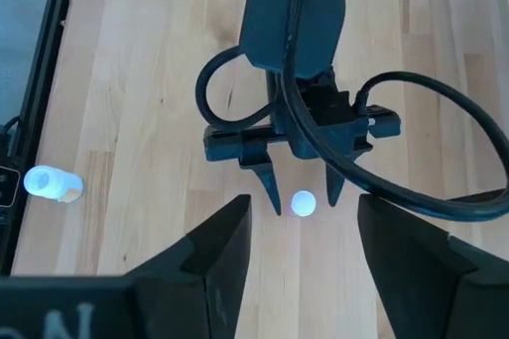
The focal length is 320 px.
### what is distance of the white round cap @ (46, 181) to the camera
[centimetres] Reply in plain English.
Estimated at 33.1 cm.

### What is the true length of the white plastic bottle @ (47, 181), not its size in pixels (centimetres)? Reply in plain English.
Maybe 6.3 cm.

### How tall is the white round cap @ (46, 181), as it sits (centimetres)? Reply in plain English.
I'd say 6.4 cm.

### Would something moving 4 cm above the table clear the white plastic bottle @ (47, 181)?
no

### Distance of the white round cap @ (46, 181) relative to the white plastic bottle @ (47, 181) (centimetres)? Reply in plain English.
Approximately 0.1 cm.

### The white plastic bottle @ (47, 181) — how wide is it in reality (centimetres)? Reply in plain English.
It's about 3.3 cm across.

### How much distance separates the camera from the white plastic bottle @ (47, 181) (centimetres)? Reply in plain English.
33.1 cm or so.

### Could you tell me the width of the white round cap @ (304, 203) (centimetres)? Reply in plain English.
2.7 cm, roughly.

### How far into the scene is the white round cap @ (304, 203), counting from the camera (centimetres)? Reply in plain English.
Around 34.0 cm.

